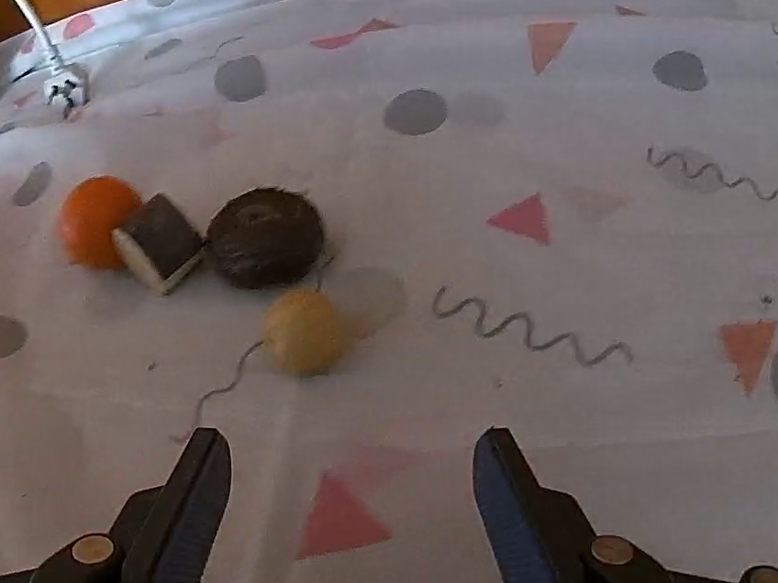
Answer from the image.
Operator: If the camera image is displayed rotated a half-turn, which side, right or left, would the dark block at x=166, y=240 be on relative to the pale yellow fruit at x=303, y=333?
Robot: right
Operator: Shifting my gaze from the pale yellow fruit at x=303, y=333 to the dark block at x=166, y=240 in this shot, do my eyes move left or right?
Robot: left
